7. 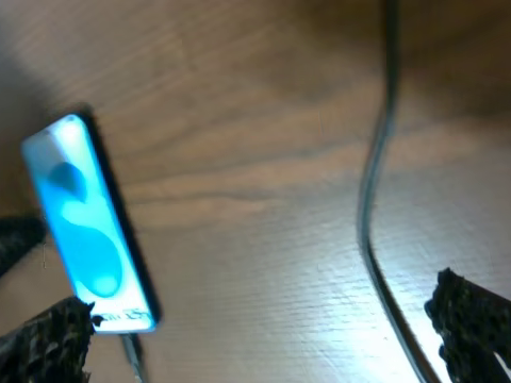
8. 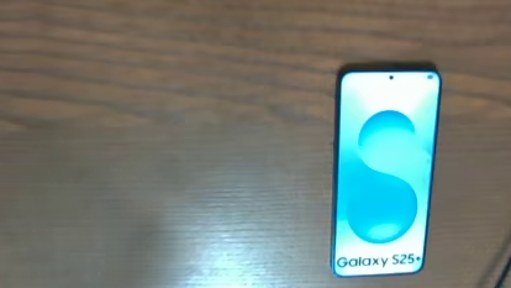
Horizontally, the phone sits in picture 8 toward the right.
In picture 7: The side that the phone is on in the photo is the left.
